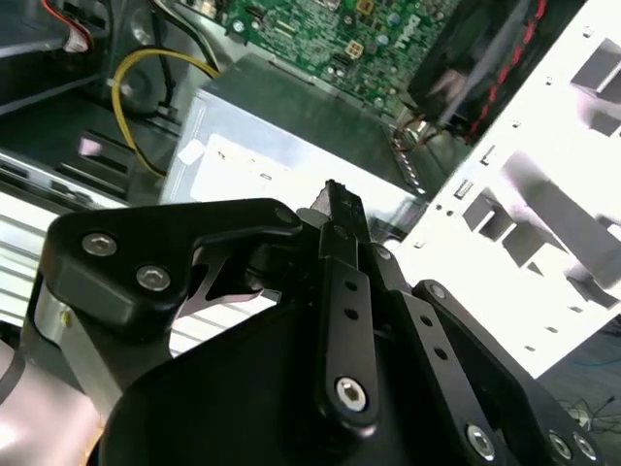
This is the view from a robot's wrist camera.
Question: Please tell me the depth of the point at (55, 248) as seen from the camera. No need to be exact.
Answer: Approximately 7 cm

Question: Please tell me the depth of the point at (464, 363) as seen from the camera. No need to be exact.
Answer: Approximately 10 cm

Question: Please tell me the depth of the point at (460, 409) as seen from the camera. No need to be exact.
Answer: Approximately 7 cm

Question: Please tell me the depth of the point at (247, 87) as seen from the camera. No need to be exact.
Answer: Approximately 24 cm

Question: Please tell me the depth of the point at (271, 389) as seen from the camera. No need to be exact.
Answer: Approximately 7 cm

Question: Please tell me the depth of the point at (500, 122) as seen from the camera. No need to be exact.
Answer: Approximately 18 cm

